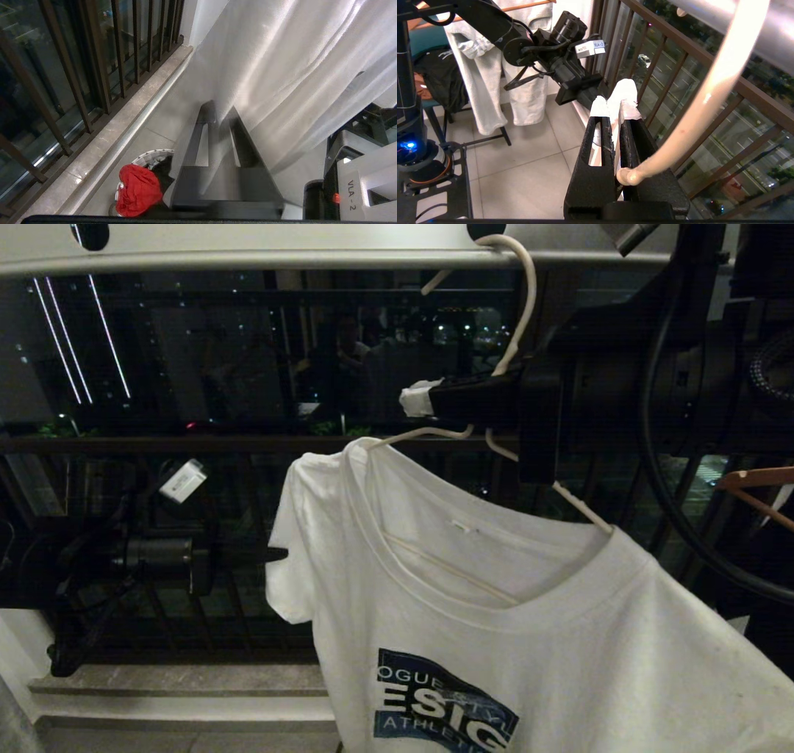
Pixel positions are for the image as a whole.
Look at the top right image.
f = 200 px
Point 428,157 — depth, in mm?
I'd estimate 410 mm.
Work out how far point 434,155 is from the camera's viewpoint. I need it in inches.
I'd estimate 16.4 in.
